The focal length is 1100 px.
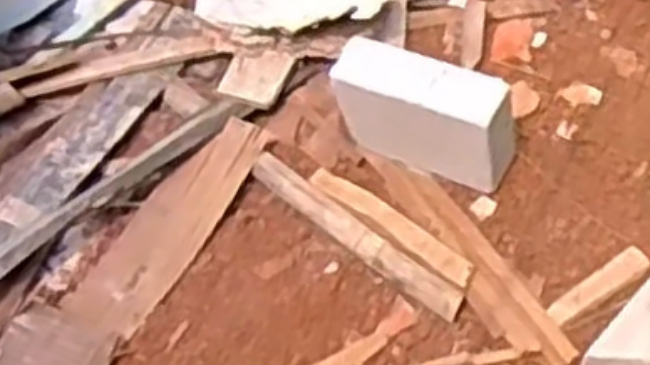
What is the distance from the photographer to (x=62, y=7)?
2.202 meters

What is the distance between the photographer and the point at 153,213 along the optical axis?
6.240 ft

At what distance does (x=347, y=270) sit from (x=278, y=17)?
19.83 inches

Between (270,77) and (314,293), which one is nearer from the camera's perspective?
(314,293)

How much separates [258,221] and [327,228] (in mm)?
121

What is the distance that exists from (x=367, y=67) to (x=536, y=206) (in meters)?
0.362

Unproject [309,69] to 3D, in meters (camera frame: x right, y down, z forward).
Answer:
(-0.028, -0.201, 1.965)

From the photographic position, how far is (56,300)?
1.799 meters

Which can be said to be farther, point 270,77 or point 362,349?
point 270,77

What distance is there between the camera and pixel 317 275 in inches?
70.80

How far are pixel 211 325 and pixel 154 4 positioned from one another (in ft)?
2.284

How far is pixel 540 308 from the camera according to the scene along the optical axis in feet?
5.580

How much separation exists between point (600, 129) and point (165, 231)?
2.522 ft

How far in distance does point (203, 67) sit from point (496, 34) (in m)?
0.540

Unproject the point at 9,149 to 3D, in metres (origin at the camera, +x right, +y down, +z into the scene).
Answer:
(-0.552, -0.057, 1.967)

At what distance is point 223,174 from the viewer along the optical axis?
75.32 inches

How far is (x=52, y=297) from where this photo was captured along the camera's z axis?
1.805m

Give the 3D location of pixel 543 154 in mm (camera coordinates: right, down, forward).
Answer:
(374, -47, 1870)

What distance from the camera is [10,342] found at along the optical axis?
1.758 m

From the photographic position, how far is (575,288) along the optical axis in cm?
172.2
